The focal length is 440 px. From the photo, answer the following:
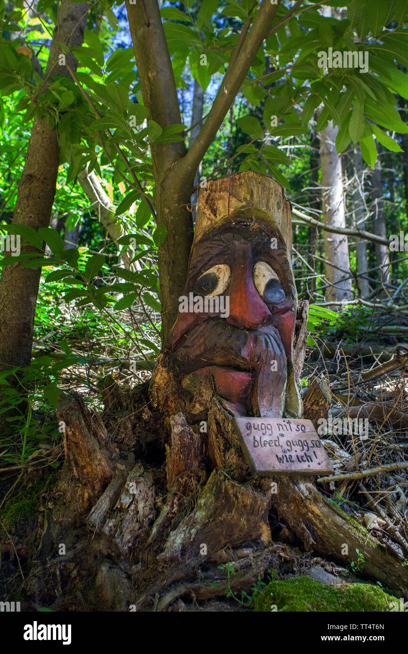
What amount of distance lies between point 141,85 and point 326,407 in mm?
2262

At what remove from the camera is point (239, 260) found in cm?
231

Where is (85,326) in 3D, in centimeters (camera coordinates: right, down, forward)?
(-115, -1, 430)

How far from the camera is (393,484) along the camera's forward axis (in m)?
2.53

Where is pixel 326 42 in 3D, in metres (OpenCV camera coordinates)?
(0.61, -1.41, 2.20)

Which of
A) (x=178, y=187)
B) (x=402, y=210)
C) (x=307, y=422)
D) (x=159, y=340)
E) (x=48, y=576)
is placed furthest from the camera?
(x=402, y=210)

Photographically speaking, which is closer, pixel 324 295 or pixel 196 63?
pixel 196 63

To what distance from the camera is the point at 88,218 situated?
9.28 meters

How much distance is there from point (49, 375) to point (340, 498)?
1.71 metres

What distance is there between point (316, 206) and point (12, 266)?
40.0 ft

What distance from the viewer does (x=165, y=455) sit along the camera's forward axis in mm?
2211

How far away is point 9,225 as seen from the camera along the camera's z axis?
7.11ft

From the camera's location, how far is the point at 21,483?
232 centimetres

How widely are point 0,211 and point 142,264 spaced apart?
160 centimetres

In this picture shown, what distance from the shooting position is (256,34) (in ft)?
7.18

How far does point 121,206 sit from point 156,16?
4.02 ft

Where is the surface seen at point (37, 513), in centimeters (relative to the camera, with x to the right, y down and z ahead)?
(-77, 87, 206)

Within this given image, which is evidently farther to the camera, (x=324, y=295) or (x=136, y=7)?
(x=324, y=295)

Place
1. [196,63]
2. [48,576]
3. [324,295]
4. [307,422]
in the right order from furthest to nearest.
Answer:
[324,295]
[196,63]
[307,422]
[48,576]

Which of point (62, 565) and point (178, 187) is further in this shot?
point (178, 187)

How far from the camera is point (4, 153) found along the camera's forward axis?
215 inches

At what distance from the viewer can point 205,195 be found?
2465mm

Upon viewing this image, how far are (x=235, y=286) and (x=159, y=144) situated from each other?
1040 millimetres
